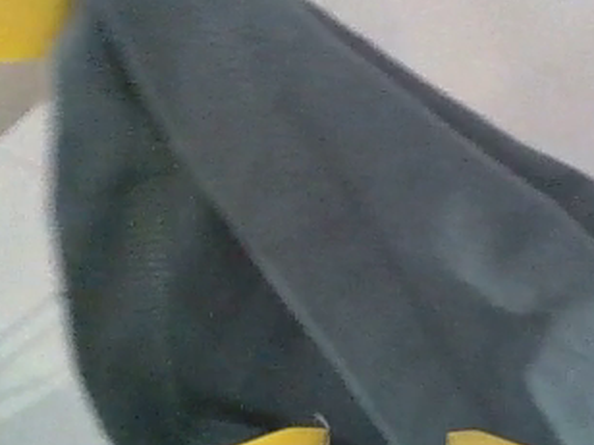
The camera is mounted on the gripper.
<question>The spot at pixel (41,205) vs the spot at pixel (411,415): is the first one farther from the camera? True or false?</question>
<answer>true</answer>
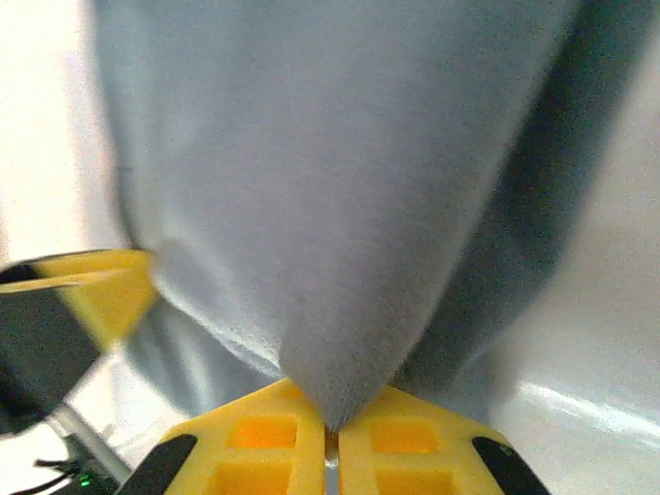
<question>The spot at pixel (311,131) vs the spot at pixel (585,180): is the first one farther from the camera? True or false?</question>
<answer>true</answer>
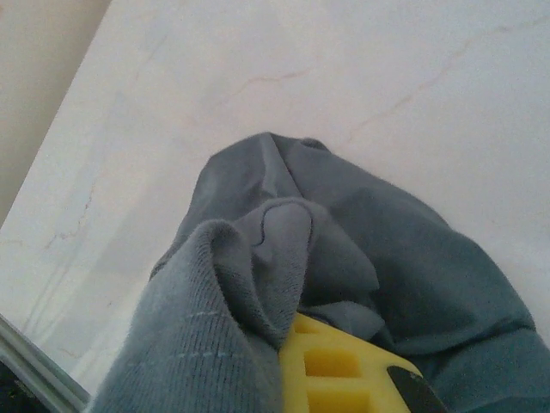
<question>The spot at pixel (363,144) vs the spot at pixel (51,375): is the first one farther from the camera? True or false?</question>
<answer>false</answer>
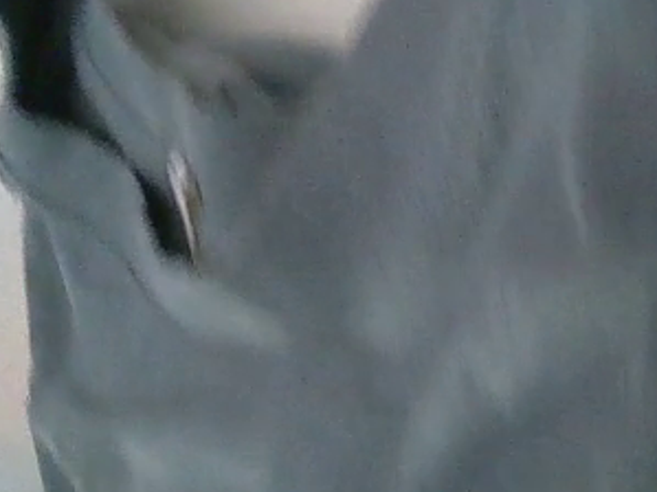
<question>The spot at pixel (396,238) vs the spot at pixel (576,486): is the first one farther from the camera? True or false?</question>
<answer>true</answer>
